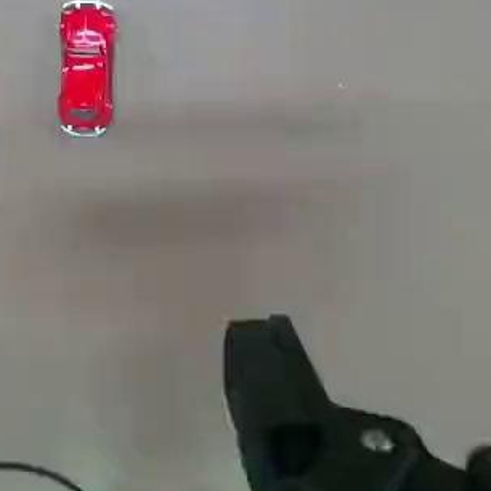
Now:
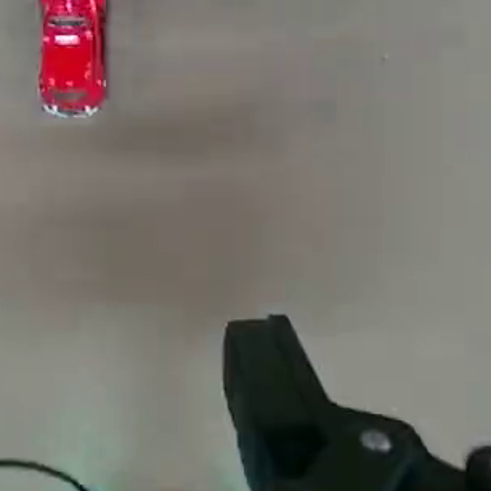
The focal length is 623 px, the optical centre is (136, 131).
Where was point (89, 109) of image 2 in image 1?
[98, 129]
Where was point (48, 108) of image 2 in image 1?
[64, 127]
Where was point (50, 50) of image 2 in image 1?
[69, 77]
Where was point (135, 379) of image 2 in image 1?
[134, 383]
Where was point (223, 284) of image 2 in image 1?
[212, 289]
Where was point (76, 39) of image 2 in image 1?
[91, 68]
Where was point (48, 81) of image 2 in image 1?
[66, 102]
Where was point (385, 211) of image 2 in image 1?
[349, 220]
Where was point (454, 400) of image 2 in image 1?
[423, 403]
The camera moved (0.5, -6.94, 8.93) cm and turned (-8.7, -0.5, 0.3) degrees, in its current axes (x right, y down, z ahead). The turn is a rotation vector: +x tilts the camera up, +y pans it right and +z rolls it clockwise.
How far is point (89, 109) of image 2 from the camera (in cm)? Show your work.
Match in image 1: (98, 129)
Lens distortion: small
With the camera's turn undone = (98, 129) rotated by (8.7, 0.5, -0.3) degrees = (103, 34)
Shift in y = 34 - 109 = -75 px
Pixels from centre = 34 - 131 = -97 px
Depth = (focal length * move down - pixels from centre * move ahead) / shift = (623 * (-6.94) - (-97) * 8.93) / (-75) = (-4323.62 - (-866.21)) / (-75) = -3457.41 / (-75) = 46.1 cm
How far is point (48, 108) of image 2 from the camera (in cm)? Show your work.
Match in image 1: (64, 127)
Lens distortion: small
With the camera's turn undone = (64, 127) rotated by (8.7, 0.5, -0.3) degrees = (68, 32)
Shift in y = 32 - 108 = -76 px
Pixels from centre = 32 - 131 = -99 px
Depth = (focal length * move down - pixels from centre * move ahead) / shift = (623 * (-6.94) - (-99) * 8.93) / (-76) = (-4323.62 - (-884.07)) / (-76) = -3439.55 / (-76) = 45.3 cm
